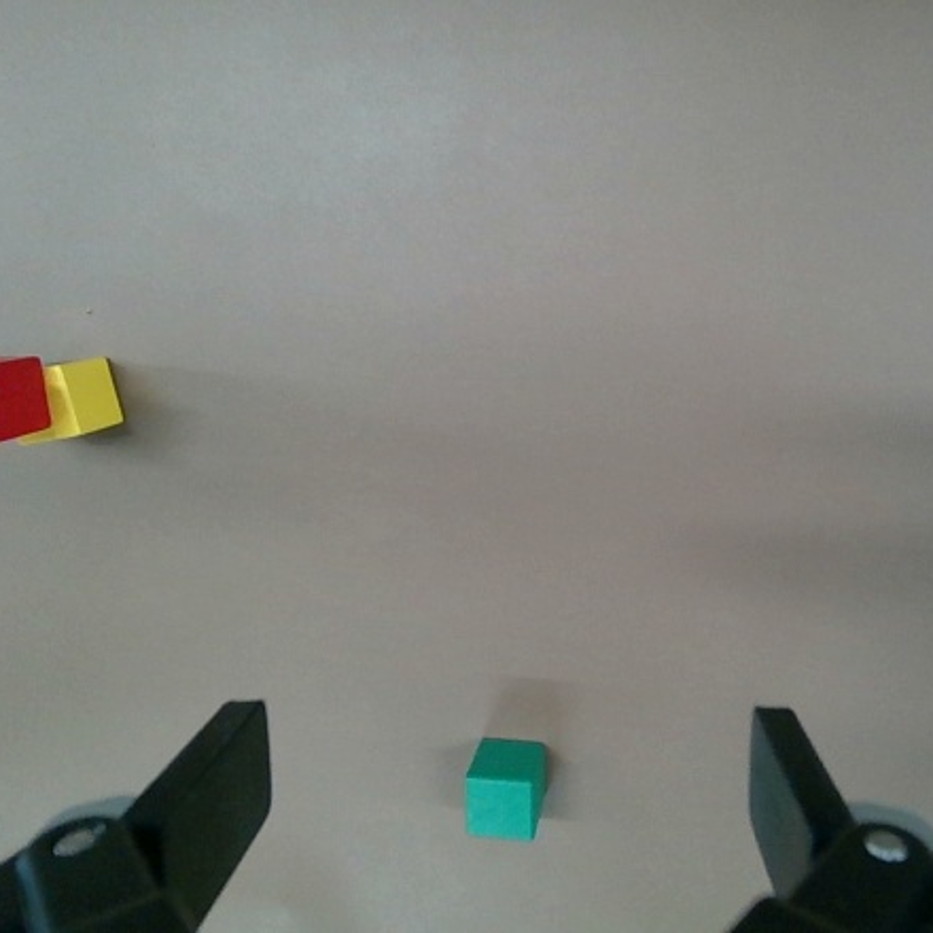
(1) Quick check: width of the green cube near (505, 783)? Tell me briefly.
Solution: Close to 5.4 cm.
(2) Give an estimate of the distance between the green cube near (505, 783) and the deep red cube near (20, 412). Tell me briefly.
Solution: Just about 41.2 cm.
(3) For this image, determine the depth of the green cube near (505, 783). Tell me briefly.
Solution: That's 57.8 cm.
